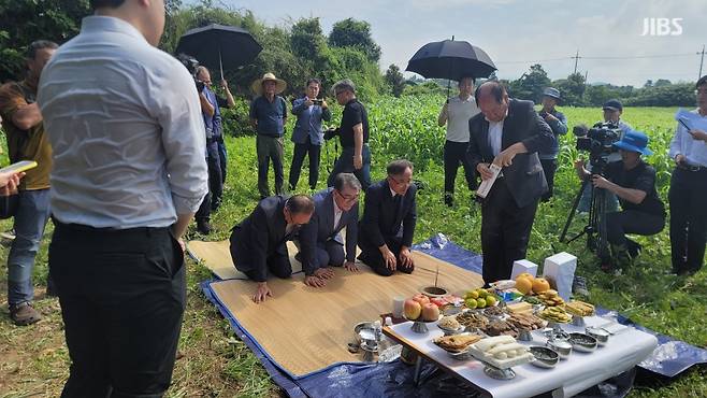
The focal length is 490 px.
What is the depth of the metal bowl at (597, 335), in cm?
257.4
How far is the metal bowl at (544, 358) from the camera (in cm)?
232.6
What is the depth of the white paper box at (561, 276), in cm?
334.2
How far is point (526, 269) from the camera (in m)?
3.443
